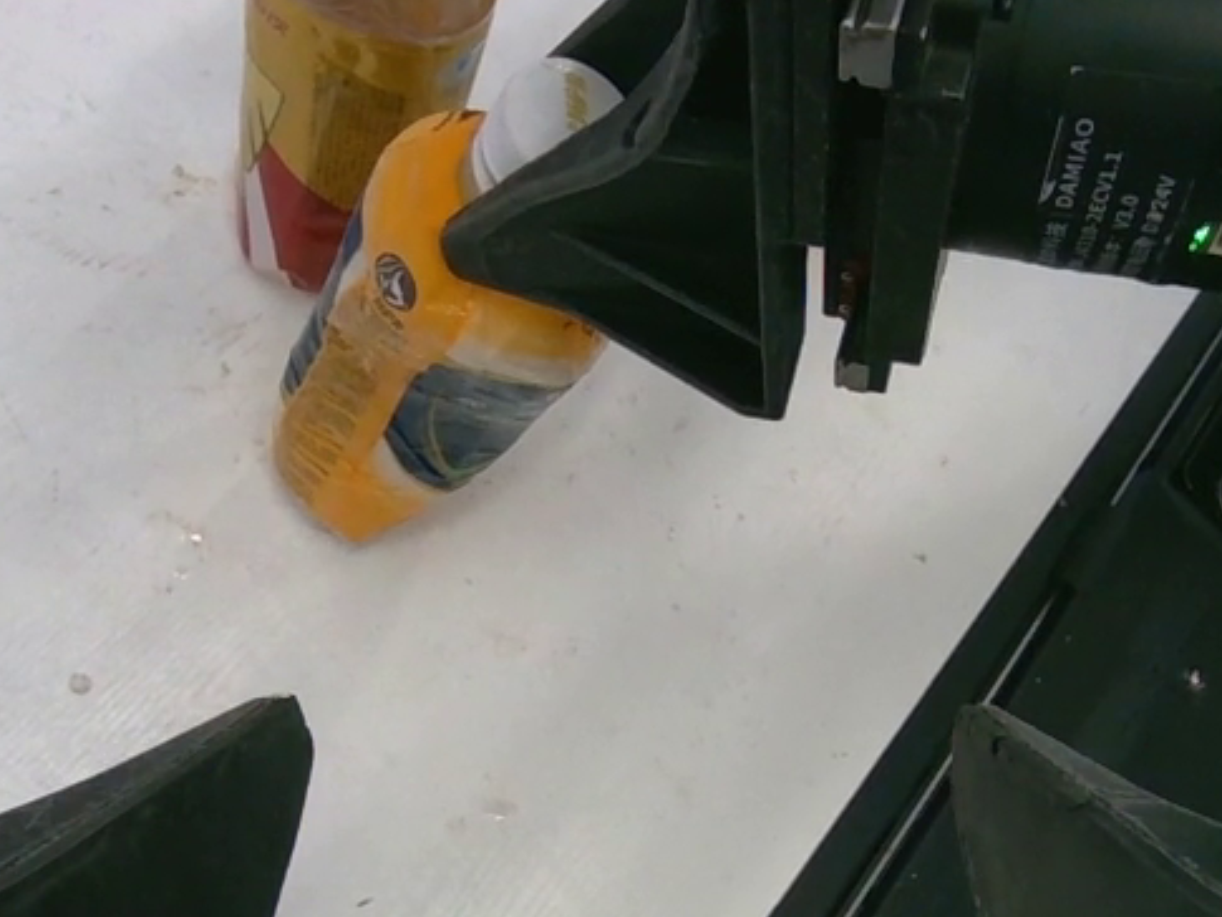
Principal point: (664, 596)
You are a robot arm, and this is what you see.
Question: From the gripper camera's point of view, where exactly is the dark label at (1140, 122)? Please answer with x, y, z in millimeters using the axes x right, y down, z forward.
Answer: (67, -67, 153)

